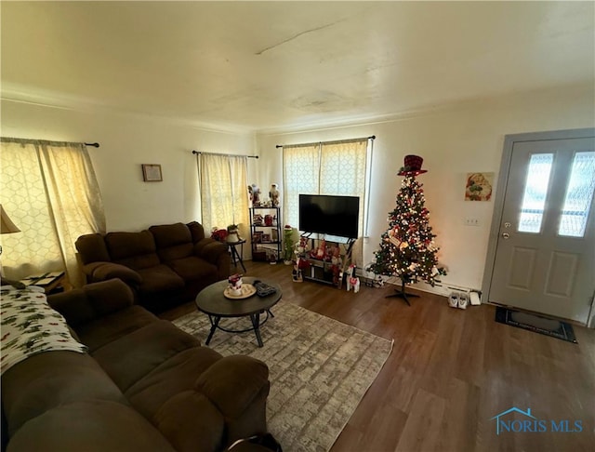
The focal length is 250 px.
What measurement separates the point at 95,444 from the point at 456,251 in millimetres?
3815

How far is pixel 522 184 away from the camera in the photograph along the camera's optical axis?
2.85 metres

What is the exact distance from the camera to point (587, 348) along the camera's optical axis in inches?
94.1

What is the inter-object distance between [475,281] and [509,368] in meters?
1.33

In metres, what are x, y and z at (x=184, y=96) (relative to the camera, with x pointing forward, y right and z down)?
(2.79, -1.27, -1.46)

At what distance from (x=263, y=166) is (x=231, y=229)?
156 centimetres

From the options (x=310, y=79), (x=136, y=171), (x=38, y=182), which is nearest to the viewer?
(x=310, y=79)

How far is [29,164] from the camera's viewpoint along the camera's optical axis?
2711mm

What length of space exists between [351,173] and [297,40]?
101 inches

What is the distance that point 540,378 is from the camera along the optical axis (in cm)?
204

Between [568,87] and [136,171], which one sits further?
[136,171]

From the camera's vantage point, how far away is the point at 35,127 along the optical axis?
2752 millimetres

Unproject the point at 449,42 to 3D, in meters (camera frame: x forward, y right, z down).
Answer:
(1.66, 1.02, -1.23)

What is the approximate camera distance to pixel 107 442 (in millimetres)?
731

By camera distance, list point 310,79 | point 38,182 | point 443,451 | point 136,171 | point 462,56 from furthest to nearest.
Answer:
point 136,171
point 38,182
point 310,79
point 462,56
point 443,451

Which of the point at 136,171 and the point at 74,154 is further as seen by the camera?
the point at 136,171

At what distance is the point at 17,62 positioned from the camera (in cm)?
196

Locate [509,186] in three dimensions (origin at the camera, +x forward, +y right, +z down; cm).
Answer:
(292, 250, -47)

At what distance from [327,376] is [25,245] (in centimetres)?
349

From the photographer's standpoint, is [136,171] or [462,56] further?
[136,171]

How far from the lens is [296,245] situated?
15.3ft

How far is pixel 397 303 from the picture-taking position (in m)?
3.30

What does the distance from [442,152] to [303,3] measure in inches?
109
